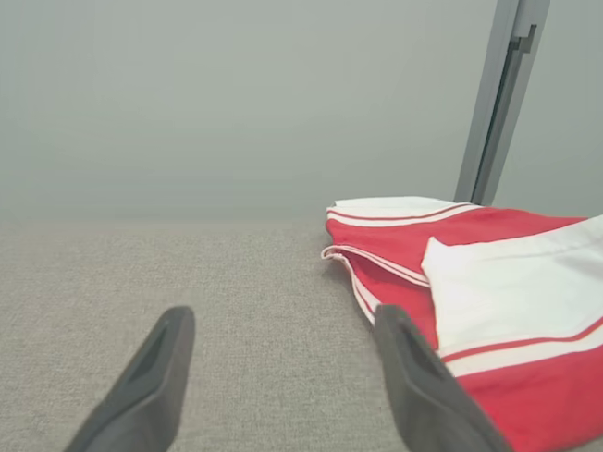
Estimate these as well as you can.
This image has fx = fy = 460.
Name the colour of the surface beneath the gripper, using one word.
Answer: Grey
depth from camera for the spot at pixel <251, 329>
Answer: 10.5 inches, roughly.
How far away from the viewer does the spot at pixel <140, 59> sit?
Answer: About 23.2 inches.
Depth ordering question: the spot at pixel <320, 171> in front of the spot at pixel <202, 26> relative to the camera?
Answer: no
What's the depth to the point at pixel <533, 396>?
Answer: About 7.8 inches from the camera.
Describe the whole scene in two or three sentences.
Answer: A crumpled red and white cloth with striped edges lies on the right side of a grey, fabric-textured surface. Behind it is a plain pale wall or panel with a grey metallic strip at the upper right. Two dark, blurry gripper fingers reach in from the bottom of the view.
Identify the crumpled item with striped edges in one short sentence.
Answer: It is a piece of red and white fabric, possibly a garment.
